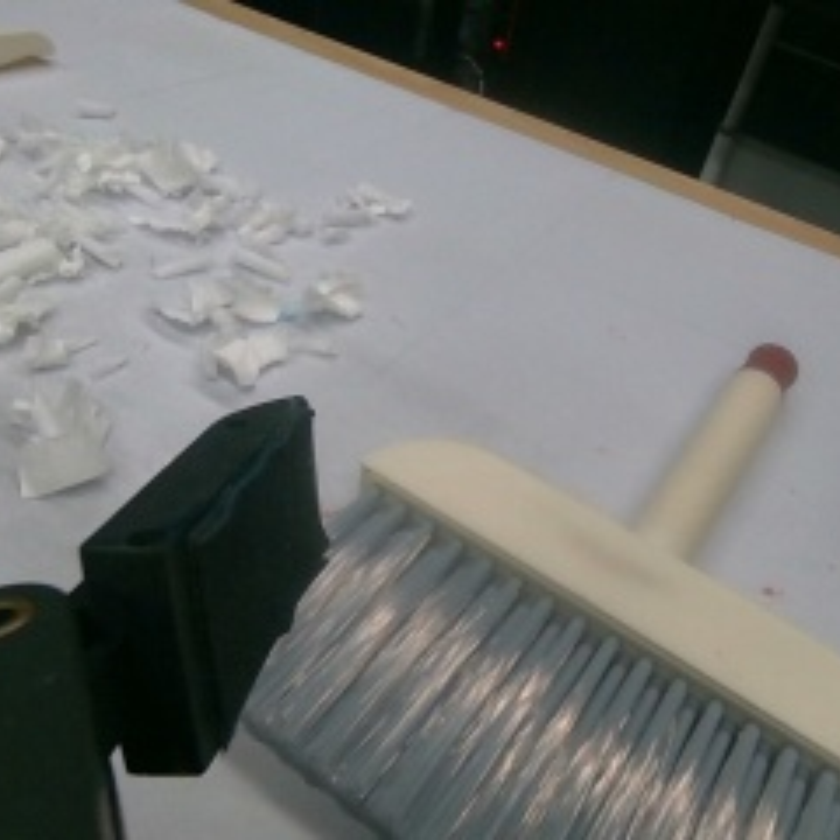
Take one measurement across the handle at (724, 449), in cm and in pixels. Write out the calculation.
Actual size ≈ 2.3 cm
Endpoints: (693, 431), (747, 463)
Size in the image = √((747 − 693)² + (463 − 431)²) = 63 px
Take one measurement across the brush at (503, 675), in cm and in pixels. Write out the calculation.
Actual size ≈ 12.4 cm
Endpoints: (262, 741), (759, 606)
Size in the image = √((759 − 262)² + (741 − 606)²) = 515 px
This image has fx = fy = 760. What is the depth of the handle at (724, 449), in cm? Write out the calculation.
Depth = focal length × actual size / size in the image = 760 × 2.3 / 63 = 27.7 cm
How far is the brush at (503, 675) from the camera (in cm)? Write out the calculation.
Depth = focal length × actual size / size in the image = 760 × 12.4 / 515 = 18.3 cm
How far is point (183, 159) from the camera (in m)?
0.373
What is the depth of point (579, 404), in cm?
29.4
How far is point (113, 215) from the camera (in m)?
0.323
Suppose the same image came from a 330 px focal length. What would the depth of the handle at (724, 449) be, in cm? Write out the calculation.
Depth = focal length × actual size / size in the image = 330 × 2.3 / 63 = 12.0 cm
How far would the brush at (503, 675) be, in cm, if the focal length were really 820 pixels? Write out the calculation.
Depth = focal length × actual size / size in the image = 820 × 12.4 / 515 = 19.7 cm
